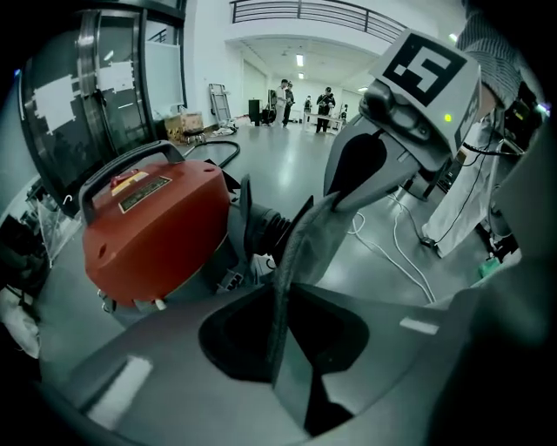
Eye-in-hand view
In camera coordinates, the surface at <215, 111> has a depth of 2.31 m.
Along the optical axis, the surface at <238, 129> is offset behind the surface at <291, 146> by 0.98 m.
The actual distance between the surface at <291, 146> and the surface at <342, 280> is close to 1.83 m.
Relative to the camera, the surface at <235, 227> sits at a depth of 0.14 m.
Looking through the camera, the surface at <309, 172> is about 1.16 m away.
